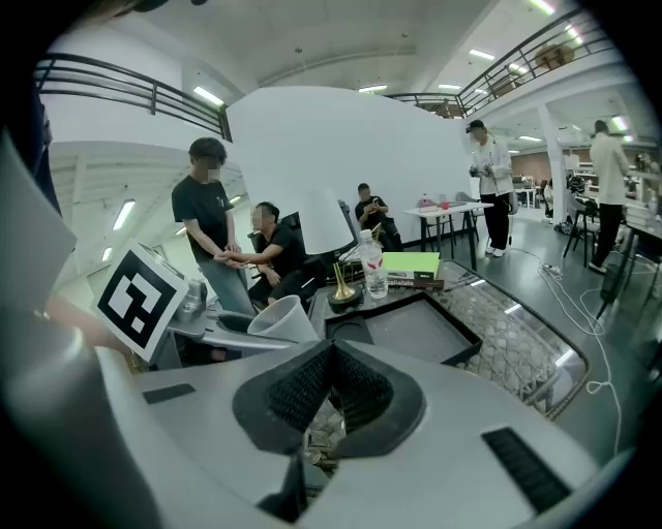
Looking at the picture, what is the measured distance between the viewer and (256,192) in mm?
2449

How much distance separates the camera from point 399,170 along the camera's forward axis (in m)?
2.202

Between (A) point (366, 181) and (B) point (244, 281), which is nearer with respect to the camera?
(B) point (244, 281)

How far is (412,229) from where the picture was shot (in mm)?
2455

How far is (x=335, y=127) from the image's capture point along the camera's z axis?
6.758 ft

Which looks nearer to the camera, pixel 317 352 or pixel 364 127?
pixel 317 352

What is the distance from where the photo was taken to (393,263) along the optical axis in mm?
568

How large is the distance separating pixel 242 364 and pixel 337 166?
2705mm

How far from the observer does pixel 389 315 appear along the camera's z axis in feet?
1.329

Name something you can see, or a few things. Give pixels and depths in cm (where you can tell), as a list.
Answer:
- tray [415,327]: 34.0 cm
- cup [278,318]

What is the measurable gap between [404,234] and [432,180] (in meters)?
1.065

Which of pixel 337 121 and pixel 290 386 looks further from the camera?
pixel 337 121

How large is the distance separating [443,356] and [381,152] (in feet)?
9.157

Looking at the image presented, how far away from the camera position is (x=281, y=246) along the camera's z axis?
115.3cm

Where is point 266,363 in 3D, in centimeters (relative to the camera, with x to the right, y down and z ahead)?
(-3.3, 5.0, 6.7)

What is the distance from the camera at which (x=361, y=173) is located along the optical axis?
225.6cm

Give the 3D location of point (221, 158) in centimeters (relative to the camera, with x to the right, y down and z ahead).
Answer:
(-66.6, -63.5, 72.2)

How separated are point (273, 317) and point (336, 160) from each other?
8.717 ft
